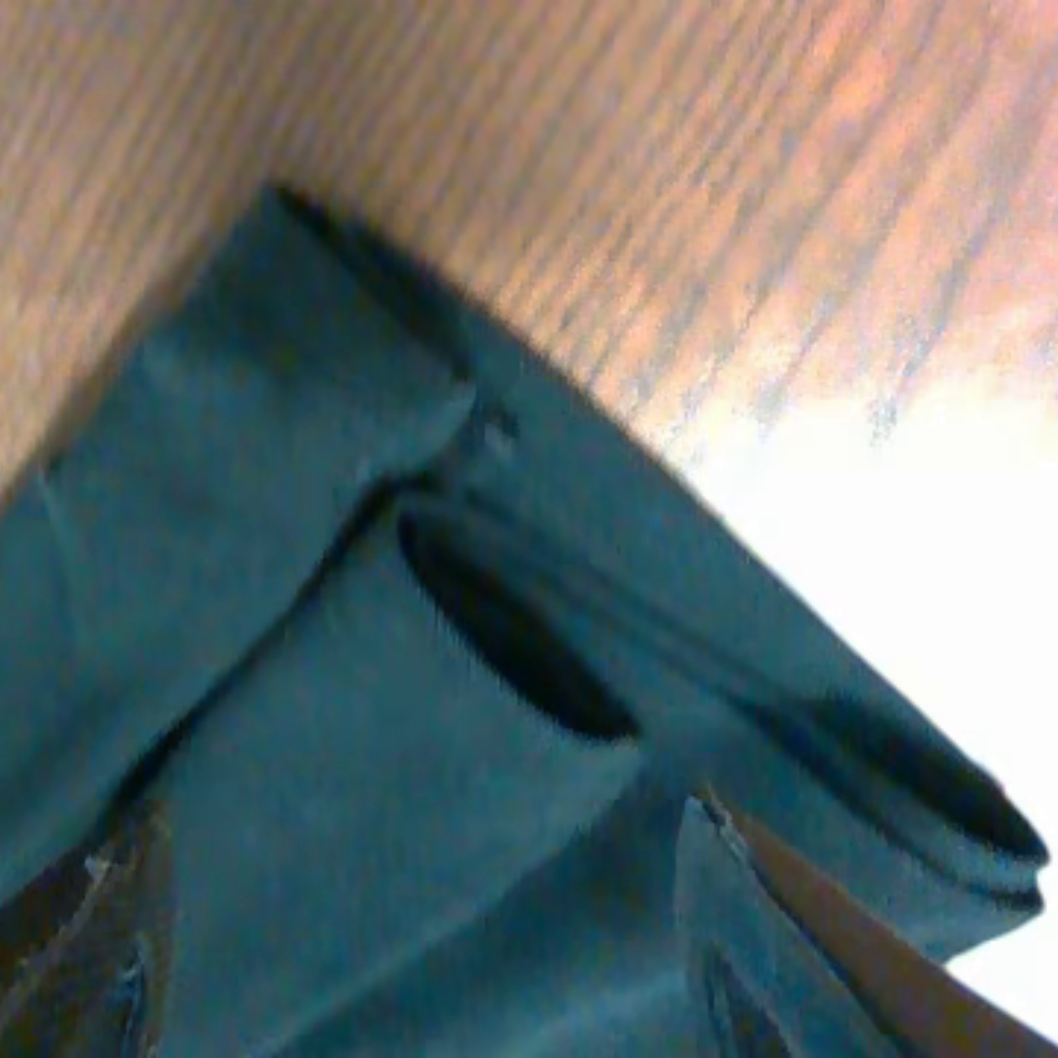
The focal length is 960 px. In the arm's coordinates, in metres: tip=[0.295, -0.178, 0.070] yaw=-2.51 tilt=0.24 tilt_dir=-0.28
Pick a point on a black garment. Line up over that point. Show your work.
Black garment: at (357, 598)
Going straight down, the gripper lands at: (481, 625)
Offset right in the picture ≈ -0.021 m
Offset up in the picture ≈ 0.005 m
Picture right, in the arm's axes = (cos(yaw), sin(yaw)) = (cos(-2.51), sin(-2.51)) = (-0.807, -0.590)
Picture up, in the arm's axes = (-sin(yaw), cos(yaw)) = (0.590, -0.807)
Move = offset right × picture right + offset up × picture up = -0.021 × (-0.807, -0.590) + 0.005 × (0.590, -0.807) = (0.020, 0.008) m
Goal = tip + move = (0.295, -0.178) + (0.020, 0.008) = (0.315, -0.170) m
Length of the move = √(0.020² + 0.008²) = 0.022 m
Lined up to begin with (within 0.02 m)? 0.022 ≥ 0.02, so no
